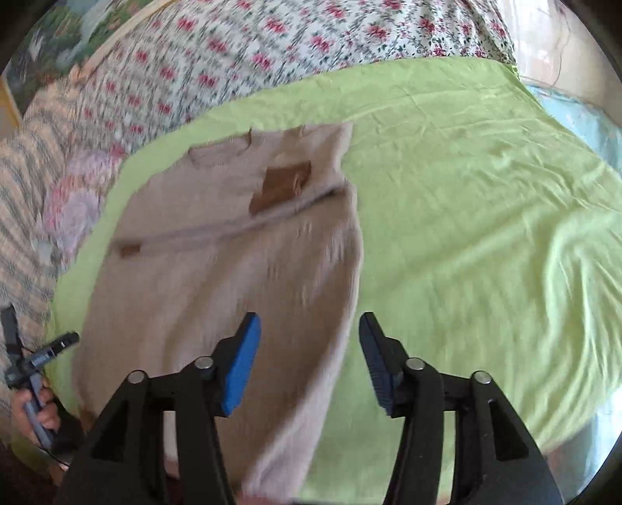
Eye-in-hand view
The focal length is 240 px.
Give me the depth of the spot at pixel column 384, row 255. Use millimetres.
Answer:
About 210 millimetres.
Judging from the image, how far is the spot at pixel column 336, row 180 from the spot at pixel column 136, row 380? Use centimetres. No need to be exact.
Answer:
About 25 centimetres.
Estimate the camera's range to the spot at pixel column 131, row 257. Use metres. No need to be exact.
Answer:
About 0.32 metres.
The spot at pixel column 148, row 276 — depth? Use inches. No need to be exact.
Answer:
About 11 inches.
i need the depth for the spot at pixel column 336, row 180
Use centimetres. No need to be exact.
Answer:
About 26 centimetres.
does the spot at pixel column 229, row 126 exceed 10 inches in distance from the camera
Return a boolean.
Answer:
True
